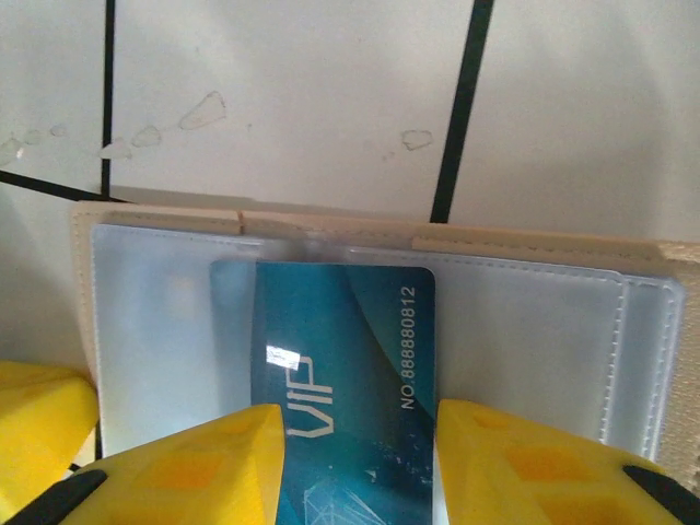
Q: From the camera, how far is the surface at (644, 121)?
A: 7.6 cm
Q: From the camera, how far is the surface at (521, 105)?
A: 8.3 cm
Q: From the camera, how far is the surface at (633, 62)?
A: 7.5 cm
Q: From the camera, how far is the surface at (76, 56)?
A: 12.4 cm
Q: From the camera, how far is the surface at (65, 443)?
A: 12.9 cm
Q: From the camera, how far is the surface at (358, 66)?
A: 9.4 cm
